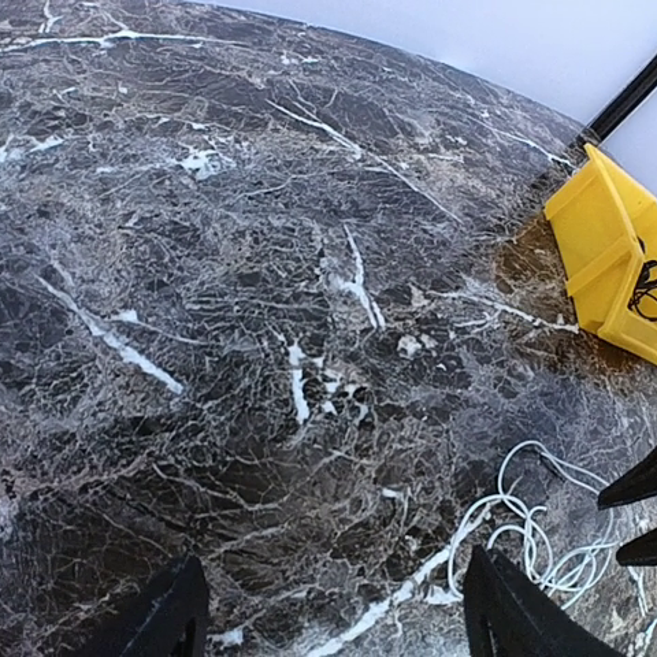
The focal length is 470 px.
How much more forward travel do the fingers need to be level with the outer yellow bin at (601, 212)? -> ~28.1 cm.
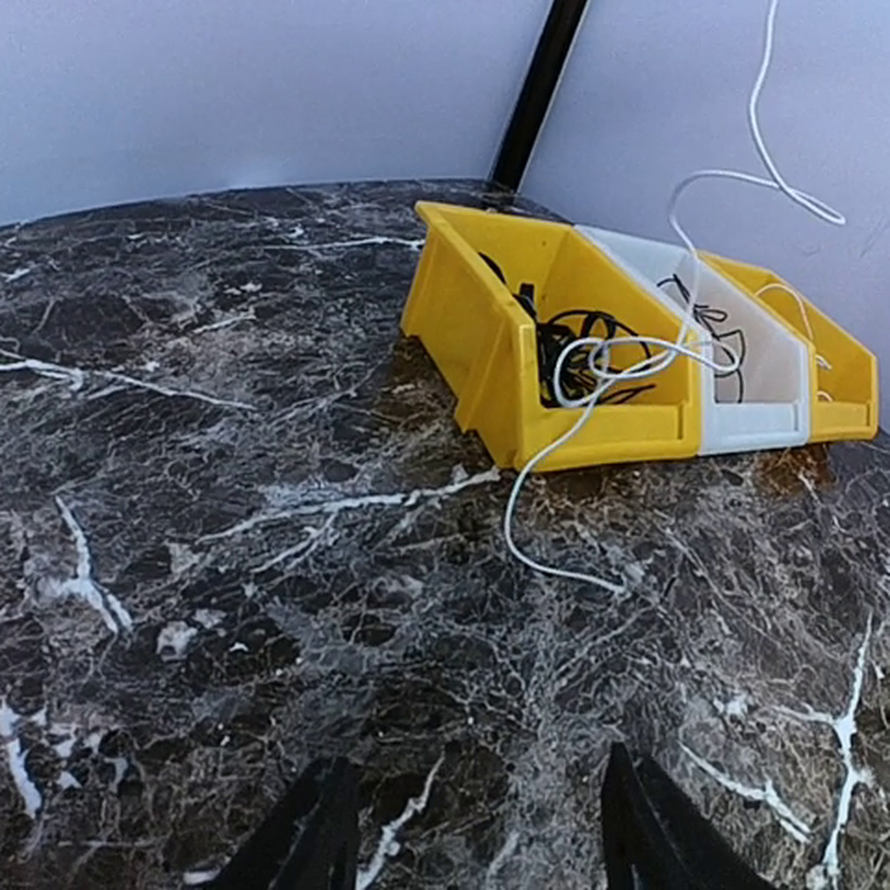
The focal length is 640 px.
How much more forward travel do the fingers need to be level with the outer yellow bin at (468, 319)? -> ~26.6 cm.
